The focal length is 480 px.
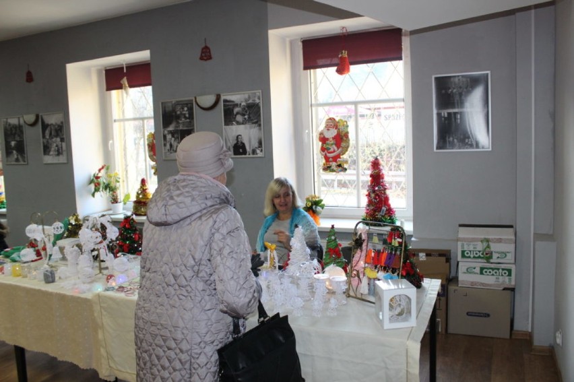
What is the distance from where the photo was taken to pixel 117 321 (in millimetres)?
2531

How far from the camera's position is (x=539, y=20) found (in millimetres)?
3346

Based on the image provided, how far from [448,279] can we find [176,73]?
3249 millimetres

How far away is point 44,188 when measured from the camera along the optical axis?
591 cm

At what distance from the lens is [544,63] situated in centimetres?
337

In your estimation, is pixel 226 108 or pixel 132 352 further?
pixel 226 108

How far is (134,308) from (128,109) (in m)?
3.98

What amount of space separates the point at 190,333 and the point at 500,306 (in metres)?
2.60

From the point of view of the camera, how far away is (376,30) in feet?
13.9

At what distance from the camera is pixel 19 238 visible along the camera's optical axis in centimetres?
618

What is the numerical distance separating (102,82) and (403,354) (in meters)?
5.32

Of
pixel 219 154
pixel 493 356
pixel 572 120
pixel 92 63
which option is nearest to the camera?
pixel 219 154

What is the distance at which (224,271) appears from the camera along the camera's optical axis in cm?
168

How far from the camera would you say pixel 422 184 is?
12.6 feet

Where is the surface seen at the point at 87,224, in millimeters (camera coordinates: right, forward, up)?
(-1358, 3268, -230)

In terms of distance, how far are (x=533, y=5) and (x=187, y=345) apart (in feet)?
10.5

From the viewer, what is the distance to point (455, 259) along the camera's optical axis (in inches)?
149

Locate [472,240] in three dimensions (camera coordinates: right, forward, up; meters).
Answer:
(1.35, 3.49, -0.36)

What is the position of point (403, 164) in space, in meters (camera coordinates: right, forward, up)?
(1.08, 4.42, 0.24)

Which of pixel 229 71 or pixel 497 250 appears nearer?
pixel 497 250

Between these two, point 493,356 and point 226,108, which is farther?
point 226,108

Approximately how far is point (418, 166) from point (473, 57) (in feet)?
3.00

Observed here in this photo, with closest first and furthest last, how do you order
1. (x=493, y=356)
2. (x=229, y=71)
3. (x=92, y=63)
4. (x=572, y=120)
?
(x=572, y=120) < (x=493, y=356) < (x=229, y=71) < (x=92, y=63)
